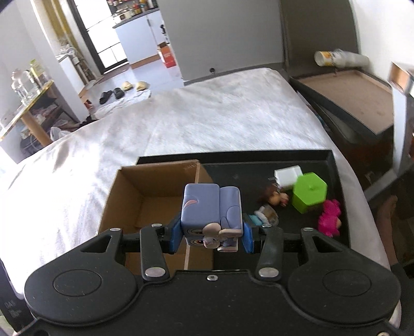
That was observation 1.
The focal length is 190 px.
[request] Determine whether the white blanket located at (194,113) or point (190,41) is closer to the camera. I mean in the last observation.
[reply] white blanket located at (194,113)
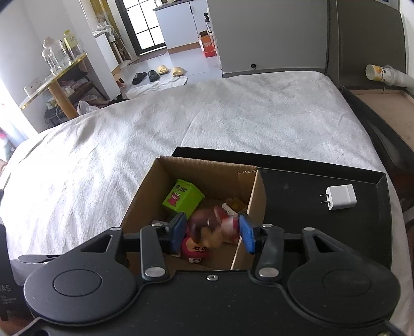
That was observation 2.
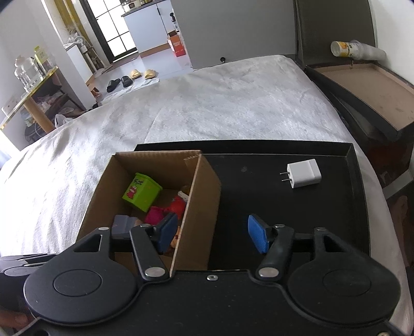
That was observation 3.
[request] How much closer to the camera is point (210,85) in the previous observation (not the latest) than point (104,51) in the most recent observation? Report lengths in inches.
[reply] 71.0
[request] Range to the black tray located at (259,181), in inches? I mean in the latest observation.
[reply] 11.8
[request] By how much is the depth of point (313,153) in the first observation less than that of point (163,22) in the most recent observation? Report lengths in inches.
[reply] 61.7
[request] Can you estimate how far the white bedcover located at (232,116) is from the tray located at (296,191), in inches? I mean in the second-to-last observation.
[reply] 10.1
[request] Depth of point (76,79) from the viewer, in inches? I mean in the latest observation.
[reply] 54.3
